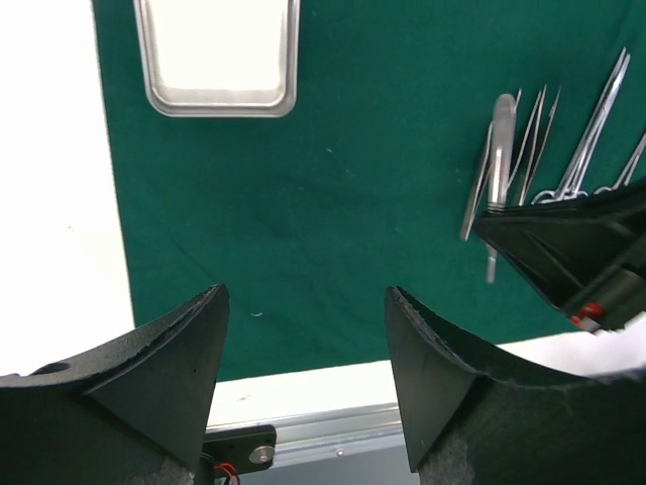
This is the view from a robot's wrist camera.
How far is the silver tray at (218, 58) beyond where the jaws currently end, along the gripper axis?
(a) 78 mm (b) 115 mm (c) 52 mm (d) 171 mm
d
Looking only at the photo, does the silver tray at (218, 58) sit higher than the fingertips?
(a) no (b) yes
b
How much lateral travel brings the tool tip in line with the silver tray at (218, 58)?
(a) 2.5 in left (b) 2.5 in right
a
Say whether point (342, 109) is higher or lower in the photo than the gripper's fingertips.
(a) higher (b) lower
a
